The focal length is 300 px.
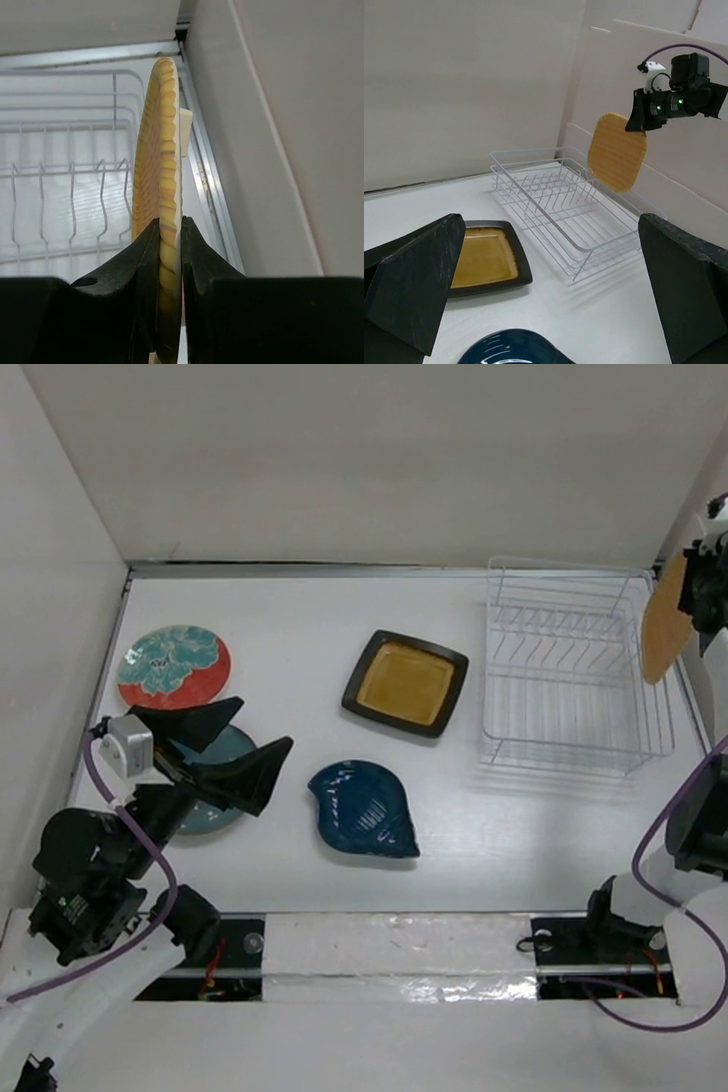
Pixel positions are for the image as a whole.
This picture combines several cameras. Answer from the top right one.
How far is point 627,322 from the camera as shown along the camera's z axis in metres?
0.567

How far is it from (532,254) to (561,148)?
0.560 metres

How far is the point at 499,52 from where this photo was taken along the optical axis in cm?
80.2

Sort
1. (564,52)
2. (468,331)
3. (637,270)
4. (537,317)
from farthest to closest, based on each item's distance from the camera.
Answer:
1. (564,52)
2. (637,270)
3. (537,317)
4. (468,331)

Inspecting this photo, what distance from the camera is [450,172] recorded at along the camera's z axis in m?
0.875

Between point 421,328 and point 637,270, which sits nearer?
point 421,328

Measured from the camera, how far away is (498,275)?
587 mm

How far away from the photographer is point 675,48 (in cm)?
77.0

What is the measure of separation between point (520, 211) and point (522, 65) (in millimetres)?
422

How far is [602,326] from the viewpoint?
0.546 meters

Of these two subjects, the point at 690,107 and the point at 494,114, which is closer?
the point at 690,107

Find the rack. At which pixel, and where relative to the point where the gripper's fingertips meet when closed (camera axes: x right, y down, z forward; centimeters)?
(560,205), offset (4.0, 5.2, 72.0)

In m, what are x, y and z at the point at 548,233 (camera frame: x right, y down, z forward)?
(0.007, 0.131, 0.751)

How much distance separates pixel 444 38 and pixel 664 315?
2.451ft

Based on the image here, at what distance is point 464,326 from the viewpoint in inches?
19.27

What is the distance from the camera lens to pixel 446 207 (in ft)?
2.445

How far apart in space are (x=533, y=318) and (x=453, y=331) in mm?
137

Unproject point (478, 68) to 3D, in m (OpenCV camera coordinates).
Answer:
(-0.176, -0.294, 0.782)
